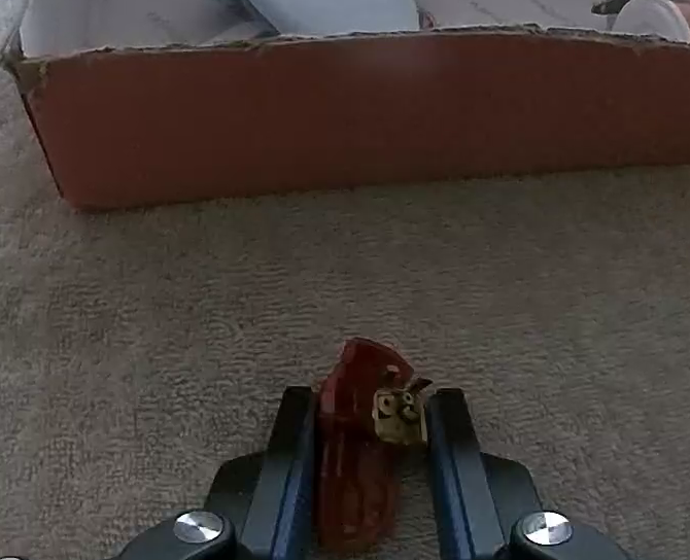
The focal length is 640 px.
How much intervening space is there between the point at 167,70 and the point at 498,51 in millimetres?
66

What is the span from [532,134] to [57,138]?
110 mm

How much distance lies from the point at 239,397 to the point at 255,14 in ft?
0.38

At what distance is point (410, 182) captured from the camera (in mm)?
157

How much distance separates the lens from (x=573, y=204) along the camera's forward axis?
0.16 meters

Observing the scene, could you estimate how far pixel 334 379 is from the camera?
0.12m

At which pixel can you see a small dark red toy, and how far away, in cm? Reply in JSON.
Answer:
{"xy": [363, 460], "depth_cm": 11.6}

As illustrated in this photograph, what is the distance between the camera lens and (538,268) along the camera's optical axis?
148mm

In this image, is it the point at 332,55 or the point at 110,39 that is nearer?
the point at 332,55

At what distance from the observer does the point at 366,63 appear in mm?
120

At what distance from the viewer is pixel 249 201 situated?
5.94 inches

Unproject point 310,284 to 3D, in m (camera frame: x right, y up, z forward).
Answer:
(-0.008, -0.001, 0.141)

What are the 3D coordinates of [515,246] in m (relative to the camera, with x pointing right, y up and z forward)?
(0.041, 0.008, 0.151)

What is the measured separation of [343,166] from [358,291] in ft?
0.10

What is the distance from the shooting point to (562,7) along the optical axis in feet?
0.68

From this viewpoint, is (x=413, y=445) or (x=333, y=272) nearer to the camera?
(x=413, y=445)

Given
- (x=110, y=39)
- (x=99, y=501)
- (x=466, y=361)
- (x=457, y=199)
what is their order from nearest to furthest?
(x=99, y=501), (x=466, y=361), (x=457, y=199), (x=110, y=39)

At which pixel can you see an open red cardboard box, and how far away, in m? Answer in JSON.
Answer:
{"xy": [459, 119], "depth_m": 0.138}

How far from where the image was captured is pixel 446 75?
0.412ft
